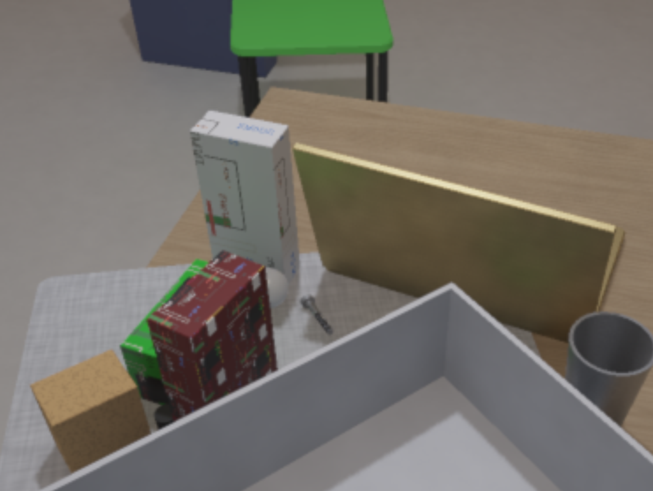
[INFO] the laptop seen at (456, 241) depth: 75.7 cm
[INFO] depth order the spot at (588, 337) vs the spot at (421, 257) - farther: the spot at (421, 257)
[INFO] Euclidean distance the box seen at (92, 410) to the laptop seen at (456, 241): 35.0 cm
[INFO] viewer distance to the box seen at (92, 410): 67.1 cm
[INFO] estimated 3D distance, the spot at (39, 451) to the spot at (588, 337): 49.6 cm
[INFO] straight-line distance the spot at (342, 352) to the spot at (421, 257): 17.9 cm
